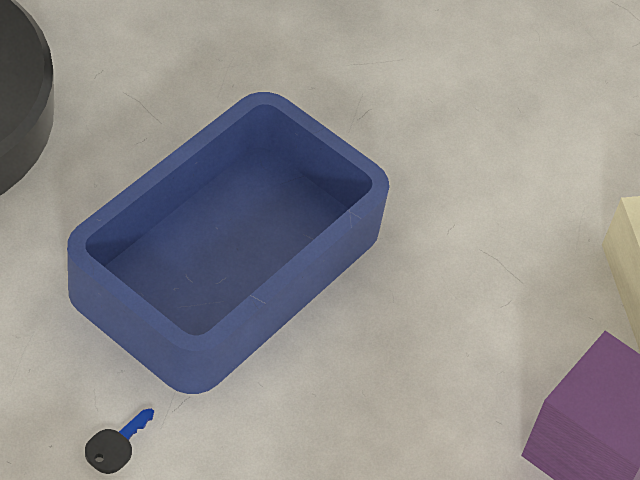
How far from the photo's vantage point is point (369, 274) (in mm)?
764

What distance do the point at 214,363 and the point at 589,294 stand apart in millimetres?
188

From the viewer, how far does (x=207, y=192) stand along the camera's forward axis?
77.8cm

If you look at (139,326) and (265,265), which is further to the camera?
(265,265)

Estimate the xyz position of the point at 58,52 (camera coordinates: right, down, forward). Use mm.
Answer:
(-132, -95, 826)

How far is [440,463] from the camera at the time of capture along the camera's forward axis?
27.84 inches

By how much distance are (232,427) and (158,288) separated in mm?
78

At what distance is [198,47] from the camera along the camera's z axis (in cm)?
83.8

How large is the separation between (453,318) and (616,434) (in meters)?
0.112

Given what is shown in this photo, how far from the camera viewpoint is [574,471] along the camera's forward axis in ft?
2.277

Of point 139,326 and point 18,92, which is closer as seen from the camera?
point 139,326

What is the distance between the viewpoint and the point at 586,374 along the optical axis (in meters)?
0.686

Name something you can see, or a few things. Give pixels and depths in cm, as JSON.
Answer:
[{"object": "key", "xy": [115, 444], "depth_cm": 69.2}]

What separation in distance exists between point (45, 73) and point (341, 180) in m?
0.149

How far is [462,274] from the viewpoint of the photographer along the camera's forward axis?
2.525ft

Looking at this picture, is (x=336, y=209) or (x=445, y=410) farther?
(x=336, y=209)

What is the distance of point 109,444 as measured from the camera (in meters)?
0.691

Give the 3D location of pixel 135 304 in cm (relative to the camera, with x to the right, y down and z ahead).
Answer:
(-7.9, 2.8, 69.7)
